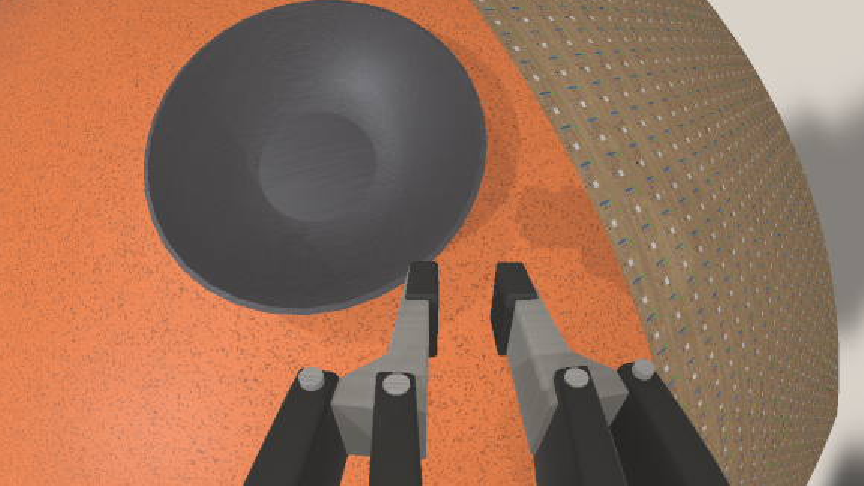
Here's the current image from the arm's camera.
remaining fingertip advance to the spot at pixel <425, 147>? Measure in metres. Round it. About 0.12m, forward only.
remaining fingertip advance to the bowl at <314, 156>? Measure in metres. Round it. About 0.12m, forward only.
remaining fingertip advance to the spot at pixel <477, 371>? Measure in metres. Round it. About 0.06m, forward only.
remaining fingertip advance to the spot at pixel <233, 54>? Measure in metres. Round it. About 0.11m, forward only.
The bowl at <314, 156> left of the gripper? Yes
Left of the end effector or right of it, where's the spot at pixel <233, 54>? Should be left.
